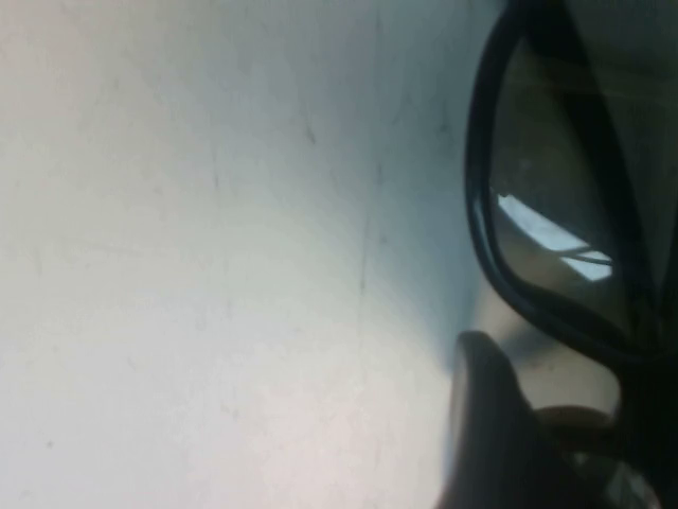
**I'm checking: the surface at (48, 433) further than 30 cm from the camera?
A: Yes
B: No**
B: No

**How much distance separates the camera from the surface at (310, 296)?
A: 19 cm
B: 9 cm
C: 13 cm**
C: 13 cm

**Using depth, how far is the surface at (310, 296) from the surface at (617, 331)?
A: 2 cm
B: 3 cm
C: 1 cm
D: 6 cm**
D: 6 cm

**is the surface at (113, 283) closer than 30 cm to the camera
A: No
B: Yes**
B: Yes

